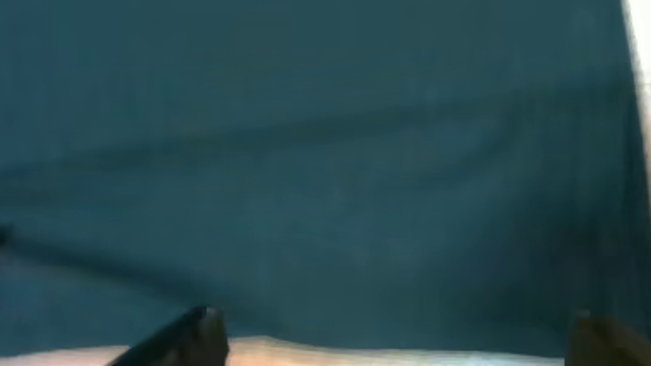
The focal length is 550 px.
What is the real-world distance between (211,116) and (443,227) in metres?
0.151

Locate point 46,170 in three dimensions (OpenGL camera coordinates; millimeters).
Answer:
(-184, 10, -392)

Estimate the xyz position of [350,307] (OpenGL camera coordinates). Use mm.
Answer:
(15, -68, -310)

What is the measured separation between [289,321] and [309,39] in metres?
0.160

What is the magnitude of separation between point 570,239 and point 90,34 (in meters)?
0.312

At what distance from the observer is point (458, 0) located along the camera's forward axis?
0.263 metres

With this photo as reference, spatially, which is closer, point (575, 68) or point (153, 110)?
point (575, 68)

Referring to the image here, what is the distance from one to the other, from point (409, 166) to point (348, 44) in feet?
0.239

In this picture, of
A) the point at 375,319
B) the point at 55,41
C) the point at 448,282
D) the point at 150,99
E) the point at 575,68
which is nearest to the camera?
the point at 575,68

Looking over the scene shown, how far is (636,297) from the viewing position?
0.246 metres

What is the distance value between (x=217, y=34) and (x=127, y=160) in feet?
0.332

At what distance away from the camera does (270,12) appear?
308mm

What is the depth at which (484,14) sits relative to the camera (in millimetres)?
258

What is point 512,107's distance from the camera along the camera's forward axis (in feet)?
0.849

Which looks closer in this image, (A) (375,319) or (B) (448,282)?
(B) (448,282)

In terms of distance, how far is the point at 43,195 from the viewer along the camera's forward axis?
1.301 ft

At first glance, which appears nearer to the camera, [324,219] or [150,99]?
[324,219]

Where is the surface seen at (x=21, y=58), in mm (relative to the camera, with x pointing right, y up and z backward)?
(-203, 85, -390)

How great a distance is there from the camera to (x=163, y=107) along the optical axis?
34.6 cm

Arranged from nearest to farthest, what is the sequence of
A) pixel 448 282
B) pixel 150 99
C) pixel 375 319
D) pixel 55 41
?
pixel 448 282, pixel 375 319, pixel 150 99, pixel 55 41

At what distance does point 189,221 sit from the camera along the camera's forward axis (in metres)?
0.348

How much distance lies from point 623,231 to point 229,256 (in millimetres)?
217

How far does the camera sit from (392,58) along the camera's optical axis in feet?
0.923
